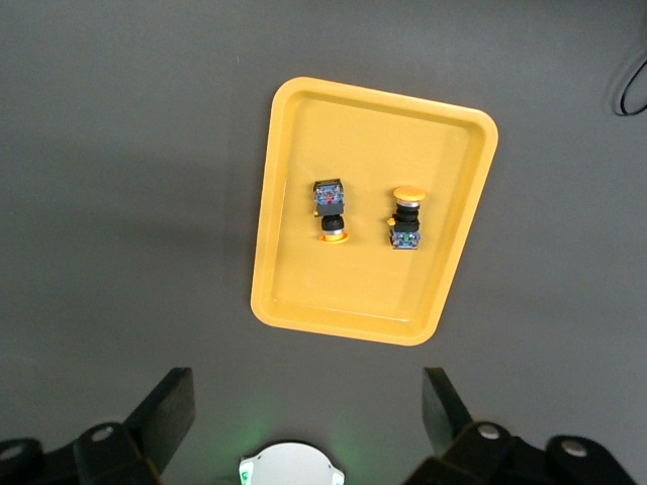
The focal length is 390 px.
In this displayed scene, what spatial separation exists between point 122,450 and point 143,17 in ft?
1.580

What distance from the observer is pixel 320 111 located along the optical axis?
46.9 cm

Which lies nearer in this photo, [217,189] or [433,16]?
[433,16]

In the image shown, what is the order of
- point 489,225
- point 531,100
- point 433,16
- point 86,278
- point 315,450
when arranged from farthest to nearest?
point 315,450
point 86,278
point 489,225
point 531,100
point 433,16

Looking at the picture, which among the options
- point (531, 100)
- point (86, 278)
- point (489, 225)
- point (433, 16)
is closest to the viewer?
point (433, 16)

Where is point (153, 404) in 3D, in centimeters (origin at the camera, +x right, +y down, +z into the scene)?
(-5.4, 5.0, 12.1)

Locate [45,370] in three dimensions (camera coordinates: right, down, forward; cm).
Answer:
(-45.7, 20.6, 63.1)

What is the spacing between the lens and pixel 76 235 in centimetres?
54.0

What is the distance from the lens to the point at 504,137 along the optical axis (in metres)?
0.479

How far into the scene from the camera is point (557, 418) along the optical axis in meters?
0.656

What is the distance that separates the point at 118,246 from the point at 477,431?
553 millimetres

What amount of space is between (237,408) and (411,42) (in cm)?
60.4

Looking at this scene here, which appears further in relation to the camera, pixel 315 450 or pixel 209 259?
pixel 315 450

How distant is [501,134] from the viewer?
47.8 cm

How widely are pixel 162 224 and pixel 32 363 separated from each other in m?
0.346

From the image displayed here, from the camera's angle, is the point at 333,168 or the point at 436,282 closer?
the point at 333,168

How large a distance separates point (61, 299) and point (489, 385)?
67.9 cm

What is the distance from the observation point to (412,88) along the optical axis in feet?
1.504

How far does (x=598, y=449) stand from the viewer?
9.4cm

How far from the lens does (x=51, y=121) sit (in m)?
0.480

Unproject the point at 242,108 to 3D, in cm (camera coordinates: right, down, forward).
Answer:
(-10.2, -16.4, 47.1)

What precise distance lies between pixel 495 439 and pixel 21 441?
0.407 ft

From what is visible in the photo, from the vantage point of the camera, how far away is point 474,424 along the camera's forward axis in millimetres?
109
